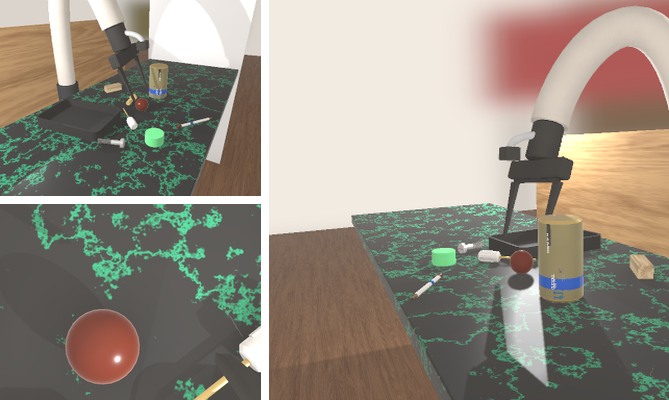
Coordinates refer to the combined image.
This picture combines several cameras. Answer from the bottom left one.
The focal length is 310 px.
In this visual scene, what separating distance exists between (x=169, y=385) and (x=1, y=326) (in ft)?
0.382

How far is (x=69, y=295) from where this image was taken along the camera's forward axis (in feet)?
0.665

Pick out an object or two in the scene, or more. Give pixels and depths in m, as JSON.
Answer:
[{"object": "ball", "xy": [102, 347], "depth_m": 0.157}]

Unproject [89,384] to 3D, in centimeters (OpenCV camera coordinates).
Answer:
(-2.6, 5.3, 19.7)

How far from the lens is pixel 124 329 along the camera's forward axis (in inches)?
6.49

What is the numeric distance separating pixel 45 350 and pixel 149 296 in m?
0.077

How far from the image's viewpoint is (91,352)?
157mm

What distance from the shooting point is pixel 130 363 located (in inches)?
6.54

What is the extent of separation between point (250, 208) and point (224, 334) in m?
0.085

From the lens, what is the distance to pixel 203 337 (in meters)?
0.200

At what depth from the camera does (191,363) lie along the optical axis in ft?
0.651

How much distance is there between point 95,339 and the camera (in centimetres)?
15.8

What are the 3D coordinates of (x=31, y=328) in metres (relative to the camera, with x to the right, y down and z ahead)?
(-0.065, 0.018, 0.201)

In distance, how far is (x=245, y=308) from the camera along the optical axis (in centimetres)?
20.2

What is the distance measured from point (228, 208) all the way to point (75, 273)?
0.363 feet
